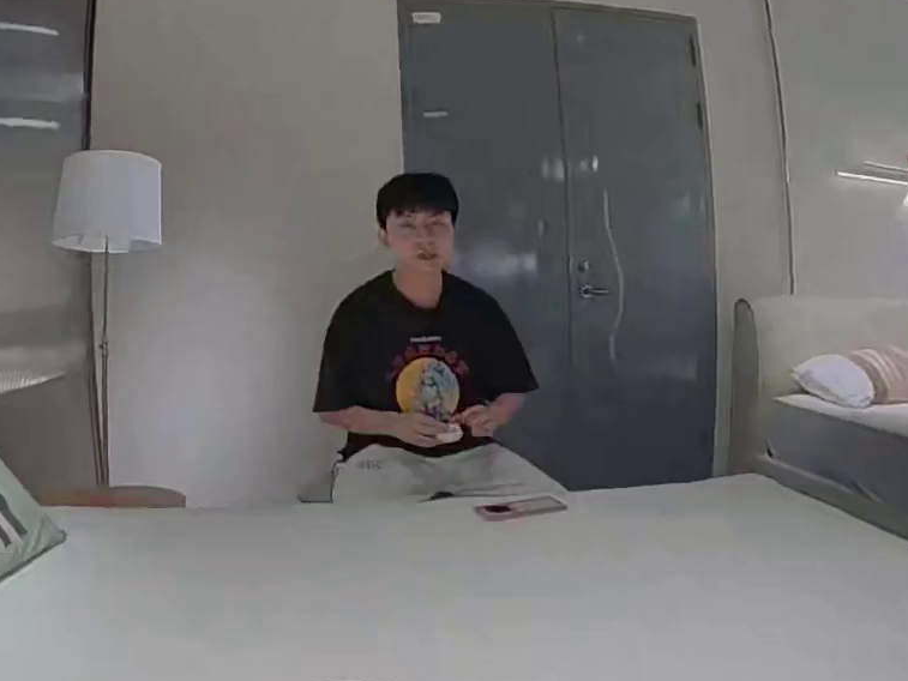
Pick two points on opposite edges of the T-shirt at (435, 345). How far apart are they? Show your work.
Physical span: about 50.5 cm
Endpoints: (325, 339), (523, 351)
Span in the image = sqrt((523 - 325)^2 + (351 - 339)^2) = 198 px
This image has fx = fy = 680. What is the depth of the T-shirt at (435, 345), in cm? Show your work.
Distance = focal length * physical span / span in the image = 680 * 50.5 / 198 = 173.4 cm
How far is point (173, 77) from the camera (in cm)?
266.7
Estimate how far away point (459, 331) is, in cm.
168.0
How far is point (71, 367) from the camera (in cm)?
253.5
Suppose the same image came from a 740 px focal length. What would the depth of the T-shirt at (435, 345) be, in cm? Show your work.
Distance = focal length * physical span / span in the image = 740 * 50.5 / 198 = 188.7 cm
